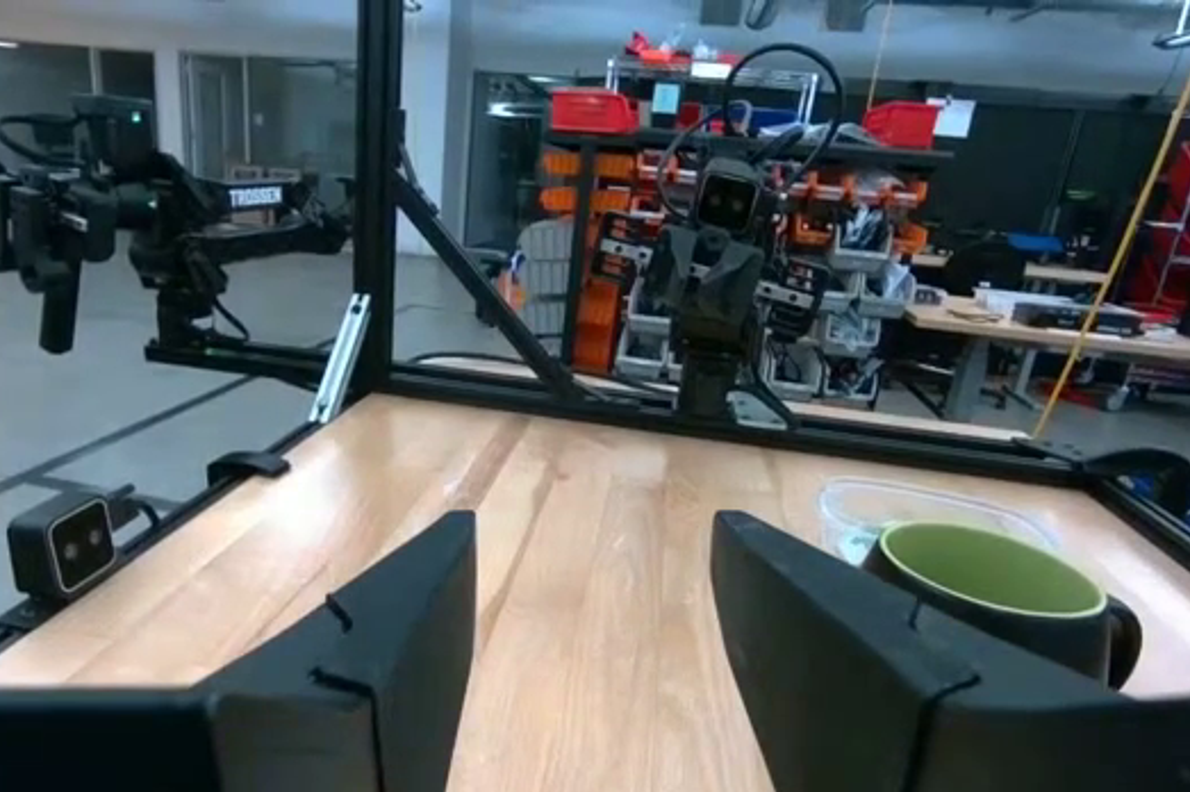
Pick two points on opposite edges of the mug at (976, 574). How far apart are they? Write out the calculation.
Physical size ≈ 12.1 cm
Endpoints: (882, 533), (1141, 647)
Apparent size = √((1141 − 882)² + (647 − 533)²) = 283 px
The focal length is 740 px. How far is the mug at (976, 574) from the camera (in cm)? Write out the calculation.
Distance from the camera = focal length × physical size ÷ apparent size = 740 × 12.1 ÷ 283 = 31.6 cm
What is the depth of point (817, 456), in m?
0.730
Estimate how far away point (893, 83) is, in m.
4.292
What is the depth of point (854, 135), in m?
2.110
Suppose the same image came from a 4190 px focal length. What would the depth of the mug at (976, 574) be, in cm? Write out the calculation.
Distance from the camera = focal length × physical size ÷ apparent size = 4190 × 12.1 ÷ 283 = 179.1 cm
